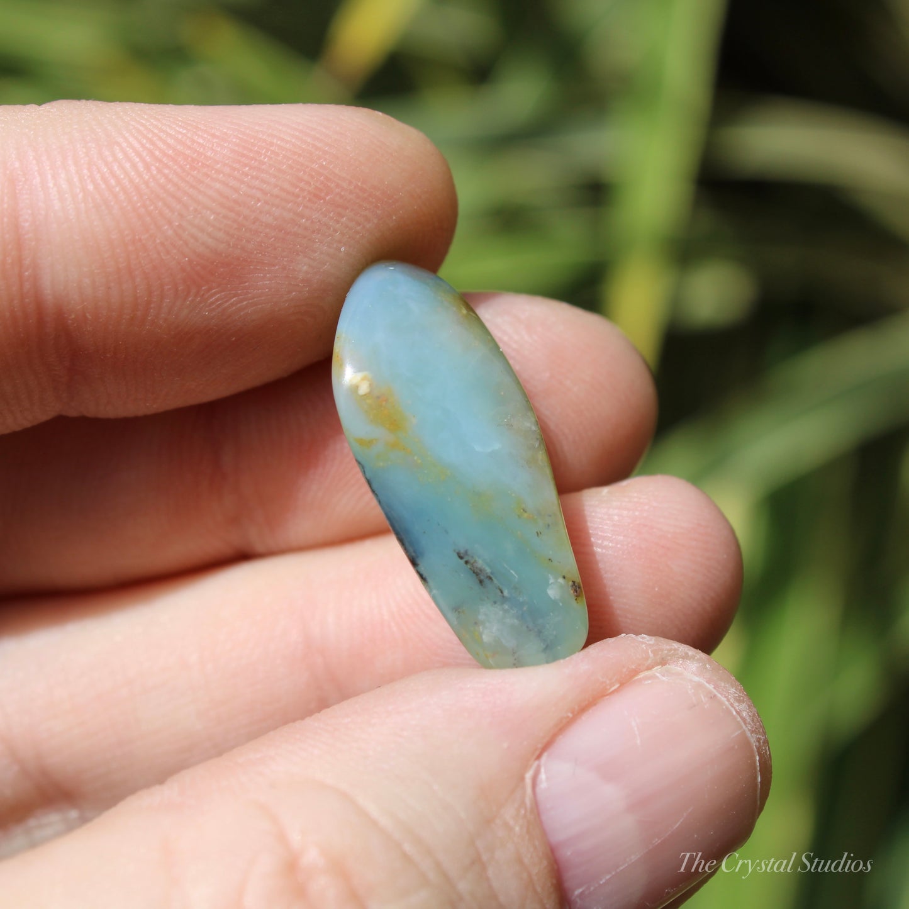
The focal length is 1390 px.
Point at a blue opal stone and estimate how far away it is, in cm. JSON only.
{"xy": [457, 467], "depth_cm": 9.1}
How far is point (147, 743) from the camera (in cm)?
10.6
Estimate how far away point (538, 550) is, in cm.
9.1
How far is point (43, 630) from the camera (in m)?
0.107
